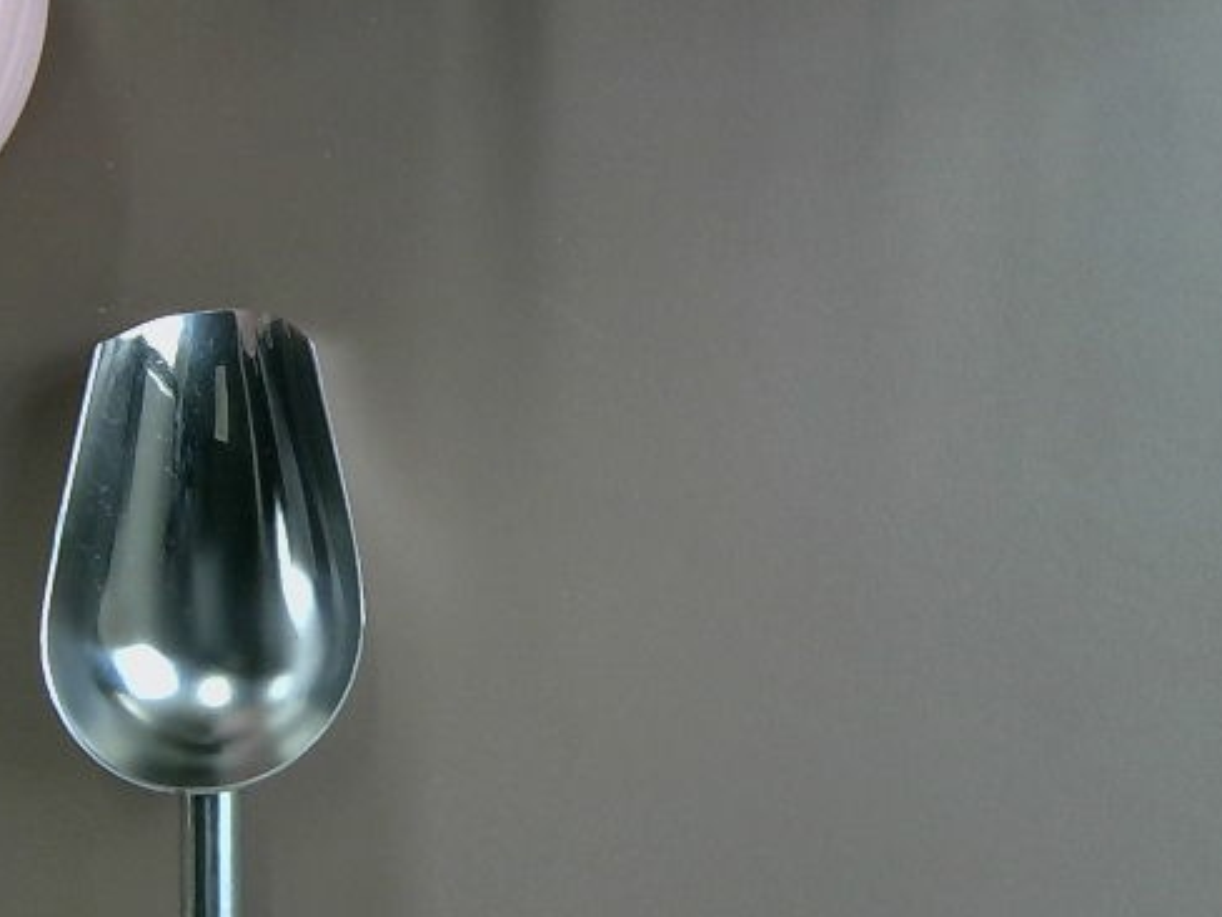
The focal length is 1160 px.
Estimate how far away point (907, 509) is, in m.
0.375
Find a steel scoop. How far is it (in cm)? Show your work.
Pixel: (204, 602)
Edge pixels: (48, 685), (349, 685)
Size in pixels = 349 - 48 = 301 px
Physical size ≈ 9.1 cm
Distance from the camera = focal length * physical size / size in pixels = 1160 * 9.1 / 301 = 35.1 cm
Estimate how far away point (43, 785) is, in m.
0.393
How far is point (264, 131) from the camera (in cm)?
38.0
